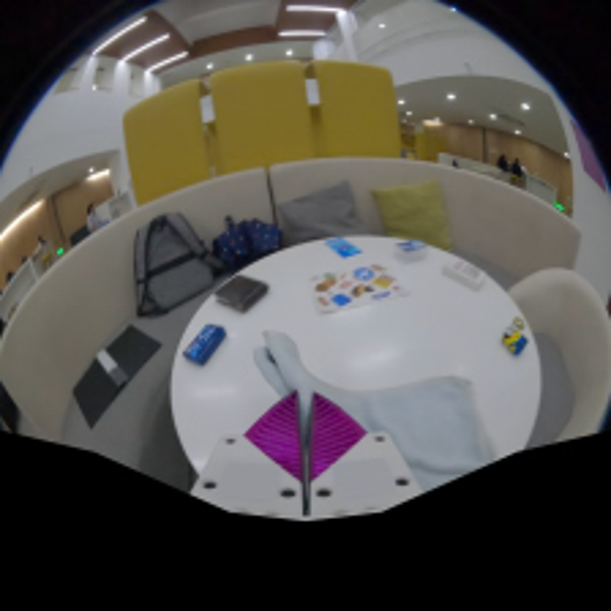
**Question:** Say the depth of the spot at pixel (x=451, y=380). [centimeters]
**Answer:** 31.4cm

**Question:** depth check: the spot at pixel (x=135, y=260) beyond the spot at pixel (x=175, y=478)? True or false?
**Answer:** true

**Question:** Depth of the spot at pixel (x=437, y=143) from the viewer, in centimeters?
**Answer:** 567.4cm

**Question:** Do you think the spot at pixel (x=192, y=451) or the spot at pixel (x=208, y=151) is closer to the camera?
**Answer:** the spot at pixel (x=192, y=451)

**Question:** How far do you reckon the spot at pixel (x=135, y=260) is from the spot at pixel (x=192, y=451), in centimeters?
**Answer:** 100.6cm

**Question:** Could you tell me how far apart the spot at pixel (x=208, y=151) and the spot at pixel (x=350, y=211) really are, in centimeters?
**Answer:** 96.2cm

